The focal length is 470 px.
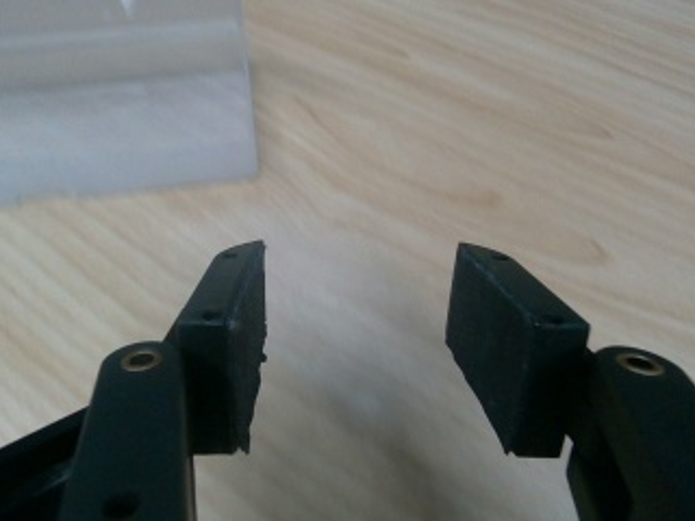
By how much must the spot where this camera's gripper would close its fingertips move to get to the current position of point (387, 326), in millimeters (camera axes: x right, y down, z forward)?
(13, 15, 43)

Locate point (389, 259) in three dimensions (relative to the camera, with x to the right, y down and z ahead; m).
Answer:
(0.015, 0.000, 0.169)

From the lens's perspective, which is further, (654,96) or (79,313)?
(654,96)

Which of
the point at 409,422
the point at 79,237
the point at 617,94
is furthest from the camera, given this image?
the point at 617,94

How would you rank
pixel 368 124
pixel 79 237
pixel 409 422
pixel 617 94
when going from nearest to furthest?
pixel 409 422 < pixel 79 237 < pixel 368 124 < pixel 617 94

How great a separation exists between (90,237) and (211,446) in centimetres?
12.3

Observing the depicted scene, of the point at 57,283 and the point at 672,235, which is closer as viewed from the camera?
the point at 57,283

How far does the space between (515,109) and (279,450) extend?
175 mm

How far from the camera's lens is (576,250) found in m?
0.18

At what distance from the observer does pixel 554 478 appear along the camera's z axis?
134mm

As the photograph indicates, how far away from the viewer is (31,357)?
0.14 metres

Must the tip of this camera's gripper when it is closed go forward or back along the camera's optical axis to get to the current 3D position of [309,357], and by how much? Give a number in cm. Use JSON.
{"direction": "forward", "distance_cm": 3.5}

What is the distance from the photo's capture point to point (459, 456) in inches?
5.34

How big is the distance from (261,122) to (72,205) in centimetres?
8.4

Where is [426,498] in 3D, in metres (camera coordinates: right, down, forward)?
(0.021, 0.064, 0.129)

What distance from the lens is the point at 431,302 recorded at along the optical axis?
161 millimetres

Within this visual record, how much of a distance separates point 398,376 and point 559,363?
0.08 metres

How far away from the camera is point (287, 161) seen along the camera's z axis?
0.628 ft

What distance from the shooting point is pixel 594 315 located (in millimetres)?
163

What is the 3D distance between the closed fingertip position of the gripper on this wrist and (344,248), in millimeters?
59

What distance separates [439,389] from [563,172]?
0.356ft

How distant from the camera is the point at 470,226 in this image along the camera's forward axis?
180 mm

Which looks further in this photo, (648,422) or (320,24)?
(320,24)

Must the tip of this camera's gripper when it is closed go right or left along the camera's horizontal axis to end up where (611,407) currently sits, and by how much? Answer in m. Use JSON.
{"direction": "right", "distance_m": 0.035}

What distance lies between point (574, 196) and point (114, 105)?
19.8 cm

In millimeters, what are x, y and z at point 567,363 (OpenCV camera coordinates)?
(34, 16, 75)

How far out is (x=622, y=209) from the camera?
18.8 centimetres
